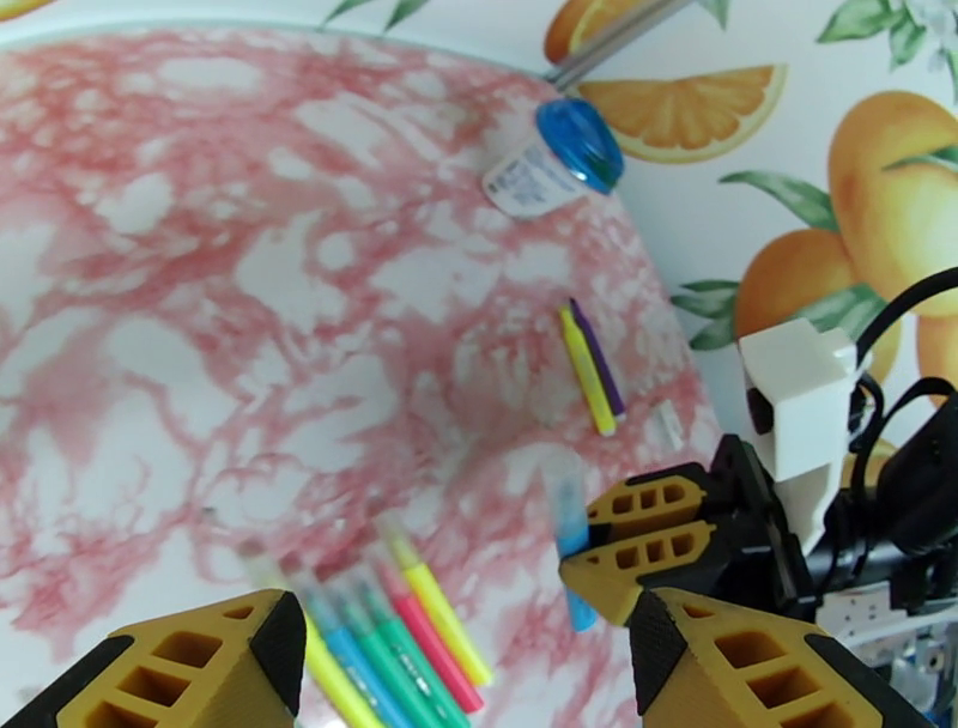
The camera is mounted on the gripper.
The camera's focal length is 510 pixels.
Operator: In the picture, would the blue-lidded container seen at 570,157 be moved right or left to get to the teal pen seen at 374,600?
Robot: left
Operator: Looking at the picture, would you say the purple pen seen at 617,405 is left or right of the yellow pen seen at 424,584?
Robot: right
Operator: Should the blue-lidded container seen at 570,157 go down or up in the frame in order to reach the teal pen seen at 374,600?
Robot: down
Operator: Toward the purple pen seen at 617,405, does the yellow pen seen at 424,584 need to move up or down in the image?
Robot: up
Operator: would the gripper's fingertips end up beyond the purple pen seen at 617,405 after going 200 mm forward? Reply YES or NO.
Robot: NO
